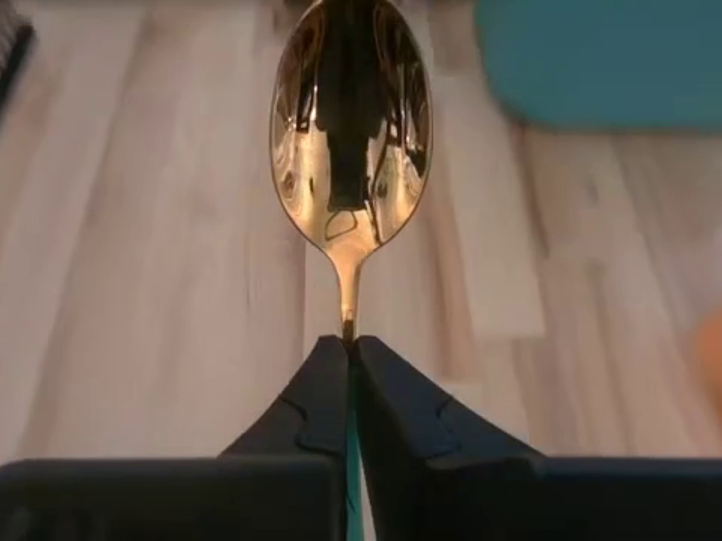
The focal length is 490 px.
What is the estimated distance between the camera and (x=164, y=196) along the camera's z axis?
29.7cm

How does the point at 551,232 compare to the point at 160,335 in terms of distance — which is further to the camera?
the point at 551,232

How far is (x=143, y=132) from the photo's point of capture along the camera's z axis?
0.320 m

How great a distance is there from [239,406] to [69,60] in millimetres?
298

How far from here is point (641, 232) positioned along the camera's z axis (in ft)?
1.041

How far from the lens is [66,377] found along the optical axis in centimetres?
23.9

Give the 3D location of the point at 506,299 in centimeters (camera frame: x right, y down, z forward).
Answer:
(8.1, 1.7, 28.6)

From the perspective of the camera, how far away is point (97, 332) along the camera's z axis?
25.2 cm

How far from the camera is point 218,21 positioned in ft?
1.245

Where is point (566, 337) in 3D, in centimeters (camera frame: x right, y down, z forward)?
(11.1, 3.7, 27.9)

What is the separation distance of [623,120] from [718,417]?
19.0 centimetres

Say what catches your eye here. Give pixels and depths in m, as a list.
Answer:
- gold spoon [351, 120]: 0.108 m

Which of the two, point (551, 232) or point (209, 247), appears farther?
point (551, 232)

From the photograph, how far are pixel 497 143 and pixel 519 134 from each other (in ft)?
0.062

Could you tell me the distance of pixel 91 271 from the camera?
0.881 ft

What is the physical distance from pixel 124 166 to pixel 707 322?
1.161ft

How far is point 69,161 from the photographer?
304 mm

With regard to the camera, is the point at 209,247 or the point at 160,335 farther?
the point at 209,247
